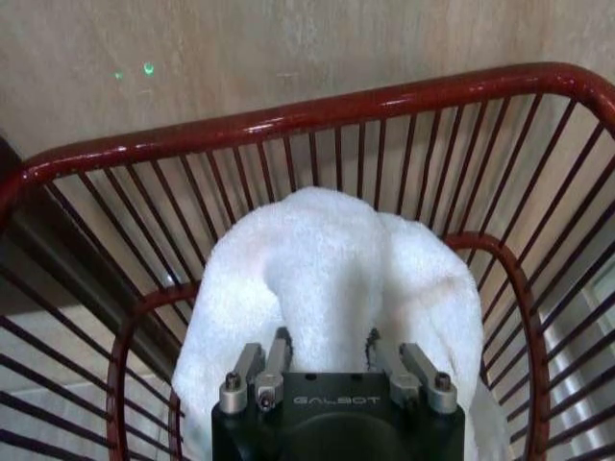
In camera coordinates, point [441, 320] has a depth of 20 centimeters.
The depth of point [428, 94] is 21 centimeters.
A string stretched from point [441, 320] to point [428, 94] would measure 11 centimeters.
